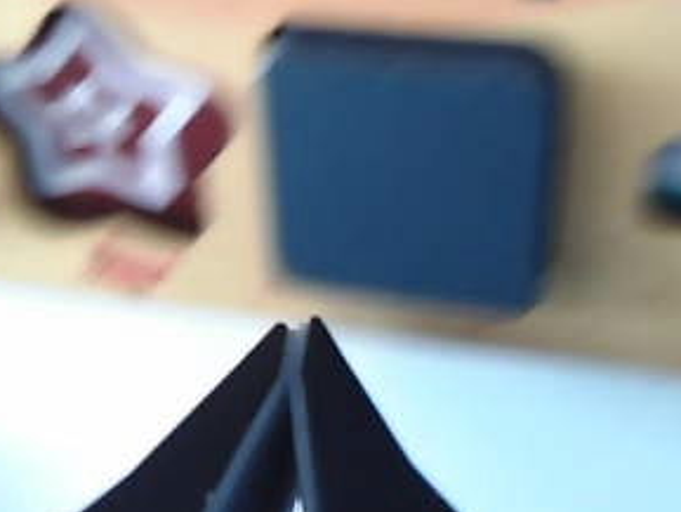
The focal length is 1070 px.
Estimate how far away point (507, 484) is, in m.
0.158
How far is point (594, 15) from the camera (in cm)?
12.0
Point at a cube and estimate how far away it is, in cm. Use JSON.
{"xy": [411, 168], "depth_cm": 12.6}
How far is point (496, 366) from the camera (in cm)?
15.2
